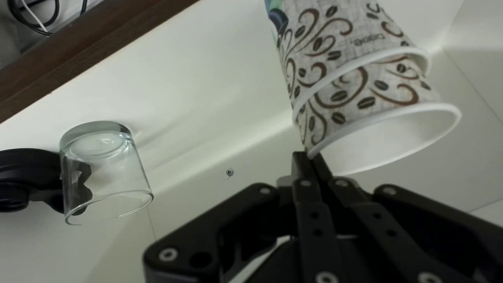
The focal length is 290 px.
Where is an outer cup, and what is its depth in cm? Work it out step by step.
Pixel: (376, 116)
Edges: (306, 147), (433, 88)
Apparent size = sqrt((433 - 306)^2 + (147 - 88)^2) = 140 px
Physical size ≈ 6.6 cm
Distance = focal length * physical size / apparent size = 290 * 6.6 / 140 = 13.7 cm
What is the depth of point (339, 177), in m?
0.13
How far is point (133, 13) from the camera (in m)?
0.23
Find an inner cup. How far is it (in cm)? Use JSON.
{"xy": [388, 136], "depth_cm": 18.5}
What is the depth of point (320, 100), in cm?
14.6
